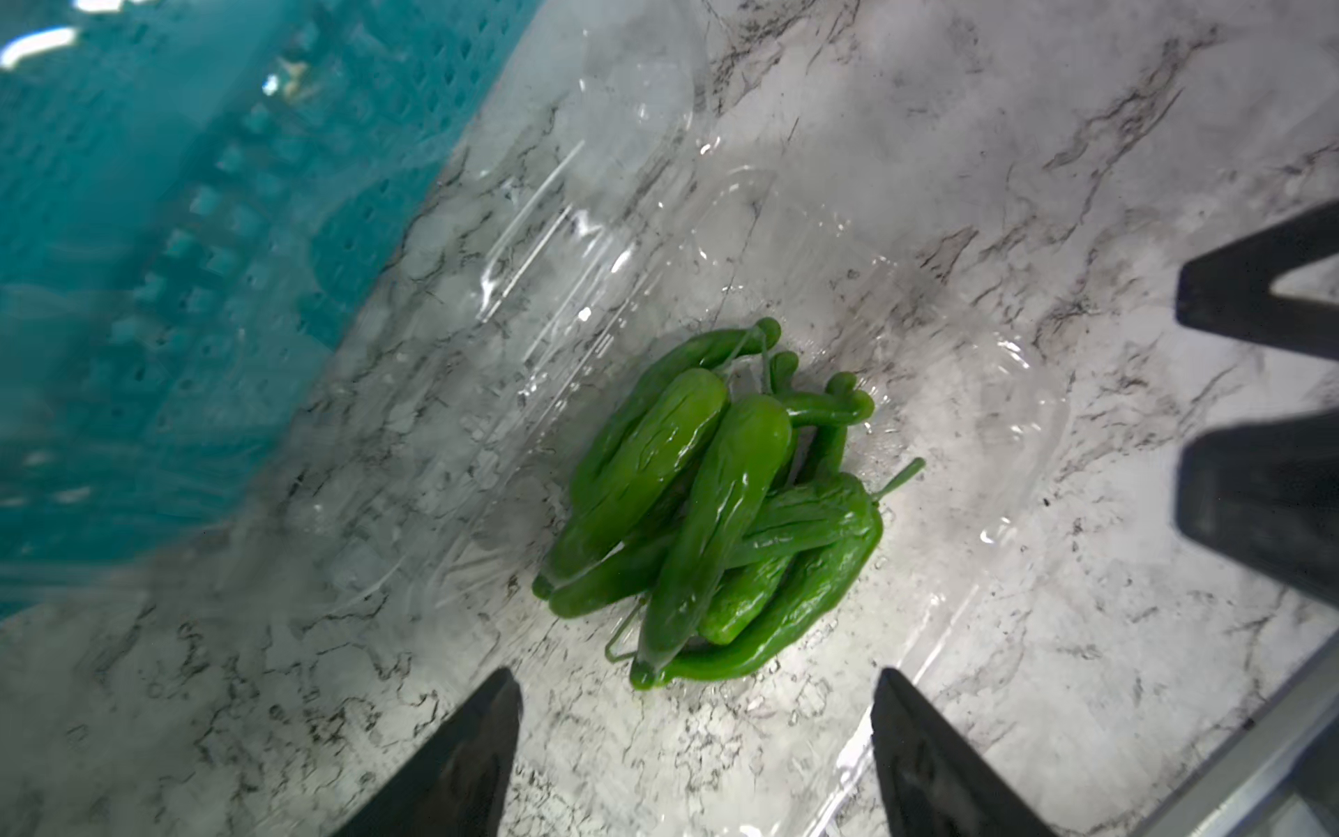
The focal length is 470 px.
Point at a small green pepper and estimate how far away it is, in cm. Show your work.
Pixel: (676, 428)
Endpoints: (552, 582), (719, 377)
Size in pixels = √((719 - 552)² + (582 - 377)²) = 264 px
Physical size ≈ 8.0 cm
Distance from the camera = focal length · physical size / size in pixels = 470 · 8.0 / 264 = 14.2 cm
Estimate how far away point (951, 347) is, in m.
0.184
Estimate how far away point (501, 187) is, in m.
0.181
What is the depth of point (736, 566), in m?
0.151
